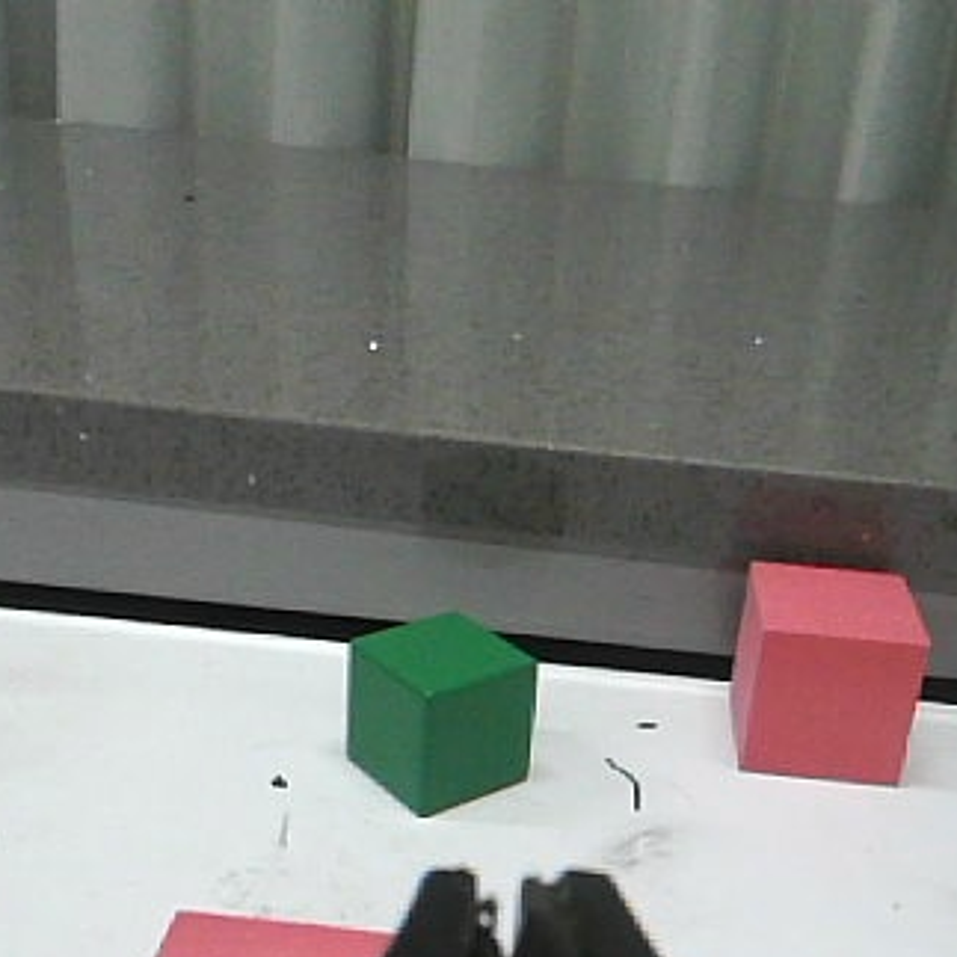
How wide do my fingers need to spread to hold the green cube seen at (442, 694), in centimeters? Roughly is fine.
6
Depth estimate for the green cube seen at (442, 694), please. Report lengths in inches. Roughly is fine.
19
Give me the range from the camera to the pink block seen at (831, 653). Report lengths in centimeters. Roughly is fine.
51
